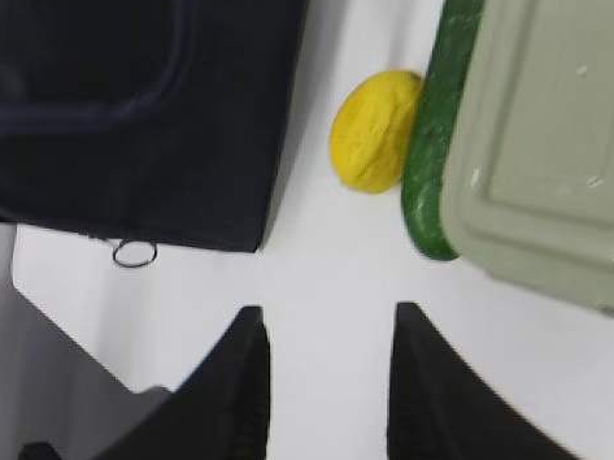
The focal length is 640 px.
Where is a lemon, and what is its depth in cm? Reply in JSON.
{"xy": [374, 121], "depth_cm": 32.2}
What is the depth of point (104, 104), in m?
0.347
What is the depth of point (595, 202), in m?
0.212
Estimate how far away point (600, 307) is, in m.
0.212
